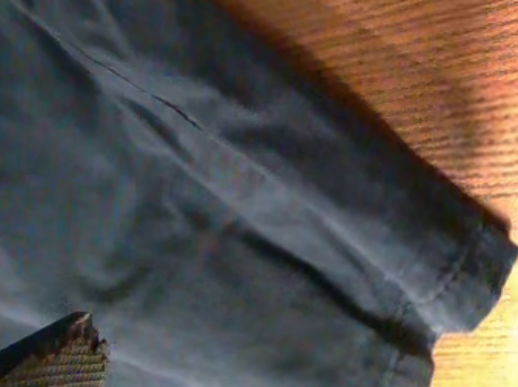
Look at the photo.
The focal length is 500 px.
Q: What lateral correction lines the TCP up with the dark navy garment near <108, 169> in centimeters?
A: Left 6.6 centimetres
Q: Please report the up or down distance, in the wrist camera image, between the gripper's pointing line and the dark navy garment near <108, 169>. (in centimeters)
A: Up 0.8 centimetres
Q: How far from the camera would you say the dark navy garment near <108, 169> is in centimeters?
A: 14.4 centimetres
